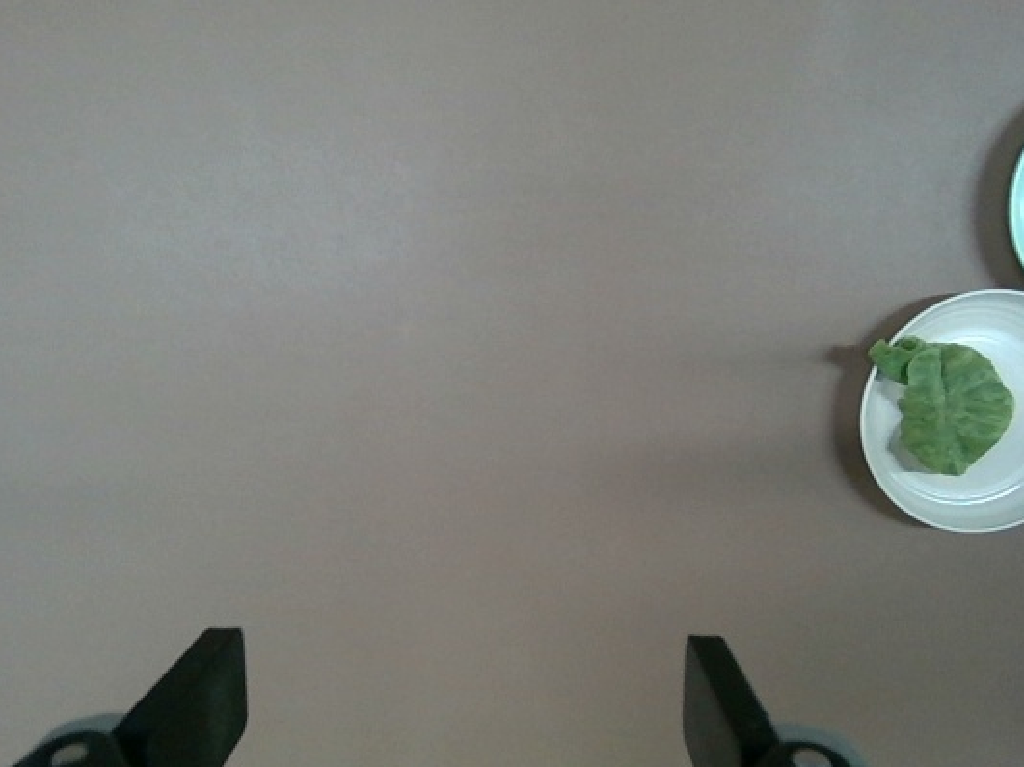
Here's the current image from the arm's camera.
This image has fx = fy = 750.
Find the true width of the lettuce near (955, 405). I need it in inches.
3.2 in
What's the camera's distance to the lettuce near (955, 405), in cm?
60.1 cm
